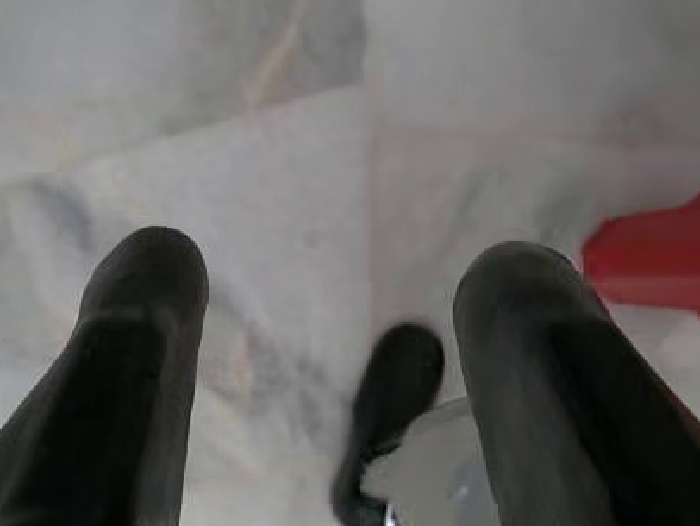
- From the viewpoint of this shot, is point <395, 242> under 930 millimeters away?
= yes
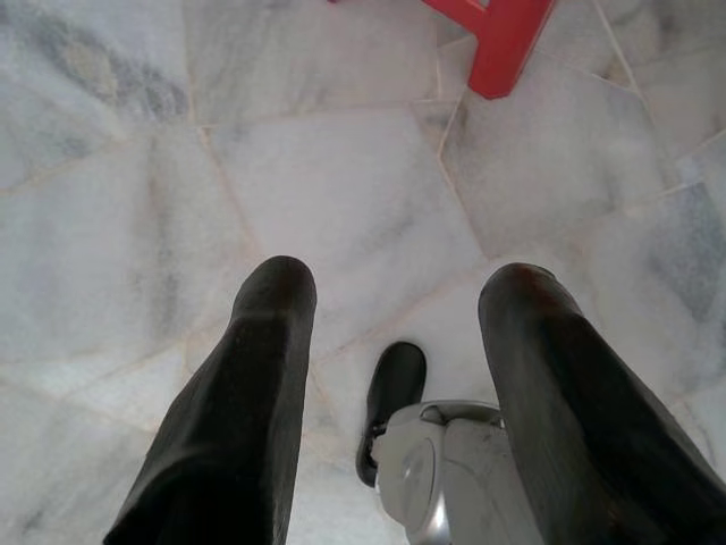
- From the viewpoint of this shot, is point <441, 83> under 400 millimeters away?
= no
